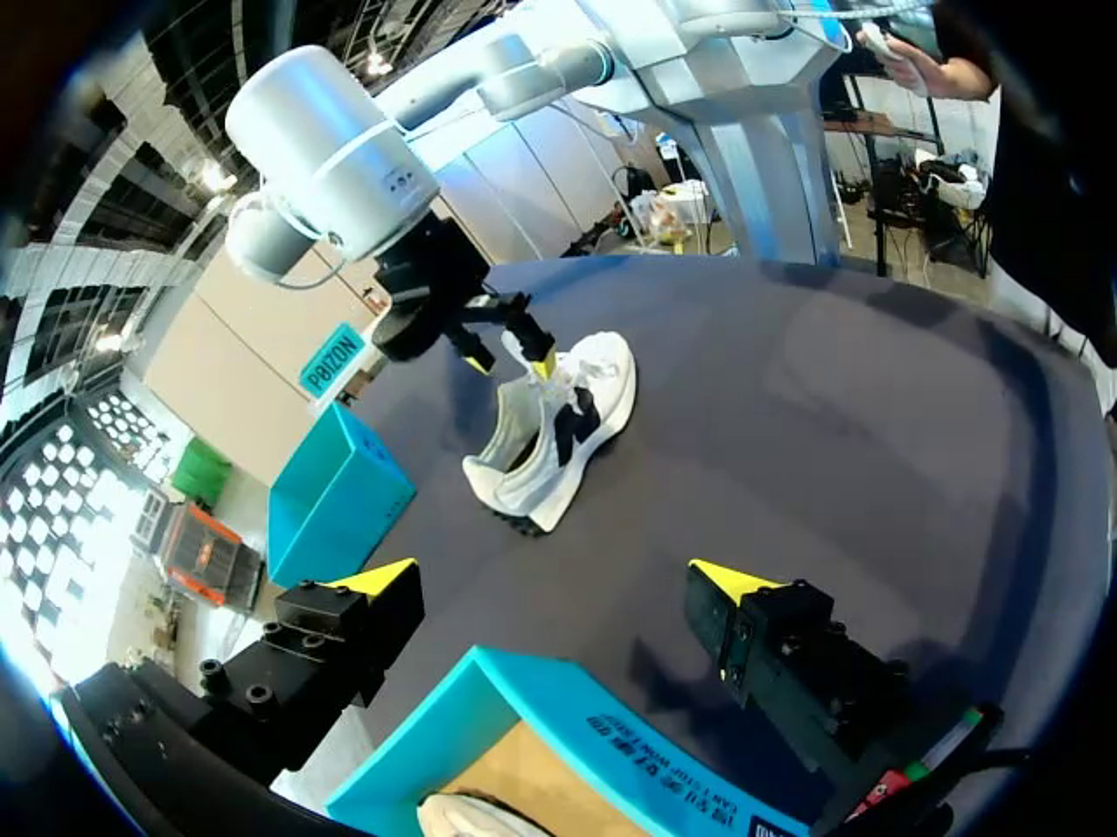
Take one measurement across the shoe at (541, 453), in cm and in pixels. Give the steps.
True span ≈ 22.7 cm
Endpoints: (520, 518), (578, 342)
Apparent span = √((578 - 520)² + (518 - 342)²) = 185 px
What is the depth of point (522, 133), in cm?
203.9
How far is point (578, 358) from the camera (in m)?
0.438
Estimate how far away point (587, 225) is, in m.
2.687
